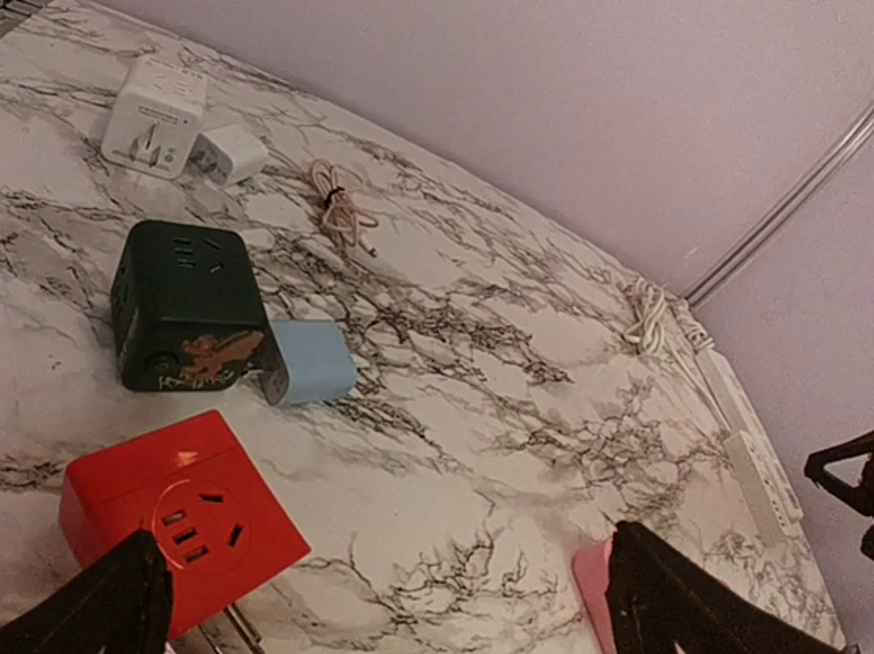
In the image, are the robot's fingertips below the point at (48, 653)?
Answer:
No.
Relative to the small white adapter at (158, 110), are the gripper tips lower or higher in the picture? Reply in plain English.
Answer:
In the picture, the gripper tips appear lower than the small white adapter at (158, 110).
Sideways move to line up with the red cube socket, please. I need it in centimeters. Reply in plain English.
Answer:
The lateral shift required before the jaws line up with the red cube socket is 6.3 cm left.
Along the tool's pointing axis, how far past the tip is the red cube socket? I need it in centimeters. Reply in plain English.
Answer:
Along the tool axis, the red cube socket sits beyond the tool tip by 4.7 cm.
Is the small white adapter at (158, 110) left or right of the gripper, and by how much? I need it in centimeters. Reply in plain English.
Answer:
The lateral shift required before the jaws line up with the small white adapter at (158, 110) is 13.6 cm left.
